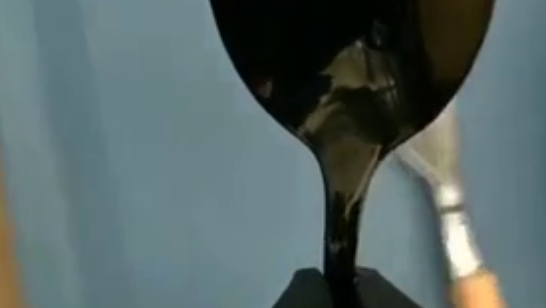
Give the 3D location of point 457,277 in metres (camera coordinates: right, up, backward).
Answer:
(0.047, -0.032, -0.163)

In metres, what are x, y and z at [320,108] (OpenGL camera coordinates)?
(0.007, 0.007, -0.096)

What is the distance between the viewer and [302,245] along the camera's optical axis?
15.2 centimetres

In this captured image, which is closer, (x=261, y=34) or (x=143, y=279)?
(x=261, y=34)

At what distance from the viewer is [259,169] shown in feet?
0.494

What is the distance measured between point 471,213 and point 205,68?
0.266ft

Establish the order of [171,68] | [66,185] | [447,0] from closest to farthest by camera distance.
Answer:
[447,0] → [66,185] → [171,68]

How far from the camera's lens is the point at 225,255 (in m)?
0.144

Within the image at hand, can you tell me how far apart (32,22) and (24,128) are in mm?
19

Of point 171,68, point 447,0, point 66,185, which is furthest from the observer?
point 171,68

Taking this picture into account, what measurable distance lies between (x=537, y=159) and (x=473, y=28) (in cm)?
10.6

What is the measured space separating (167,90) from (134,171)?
20 millimetres

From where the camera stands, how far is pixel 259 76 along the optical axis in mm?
96

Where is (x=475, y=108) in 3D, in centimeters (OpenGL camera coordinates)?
(5.6, 1.2, -18.0)

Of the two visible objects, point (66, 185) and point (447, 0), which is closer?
point (447, 0)

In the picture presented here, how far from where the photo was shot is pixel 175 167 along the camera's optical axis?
0.467ft

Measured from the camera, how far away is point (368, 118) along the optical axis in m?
0.096

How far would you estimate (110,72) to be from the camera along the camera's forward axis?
0.139 metres

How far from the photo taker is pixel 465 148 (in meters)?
0.176

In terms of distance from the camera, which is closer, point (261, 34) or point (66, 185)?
point (261, 34)

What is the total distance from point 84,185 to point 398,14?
0.072 metres

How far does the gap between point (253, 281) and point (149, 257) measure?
0.024 meters

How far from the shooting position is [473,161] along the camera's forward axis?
0.176 m
